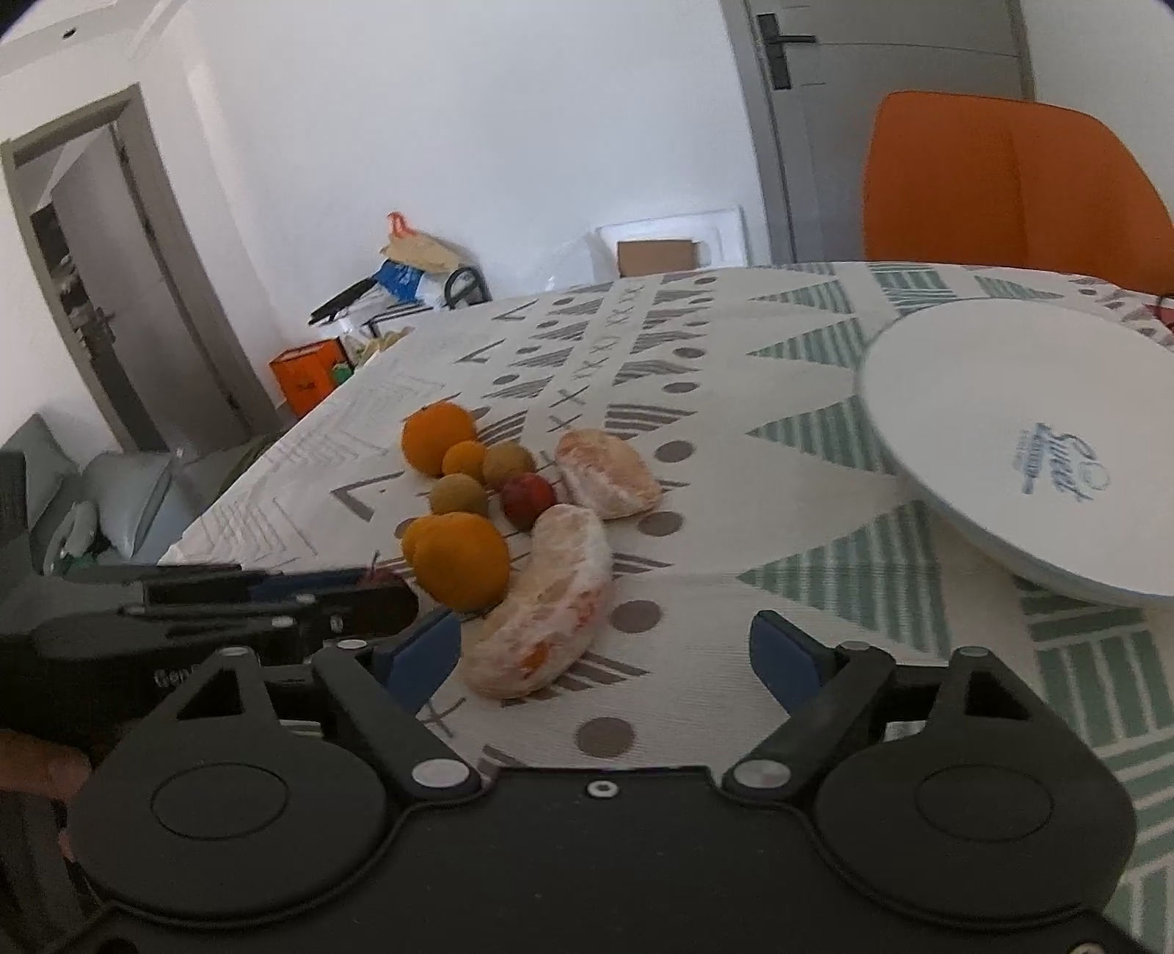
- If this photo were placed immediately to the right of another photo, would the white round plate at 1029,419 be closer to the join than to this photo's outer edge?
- no
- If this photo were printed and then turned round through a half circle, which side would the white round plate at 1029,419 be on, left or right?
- left
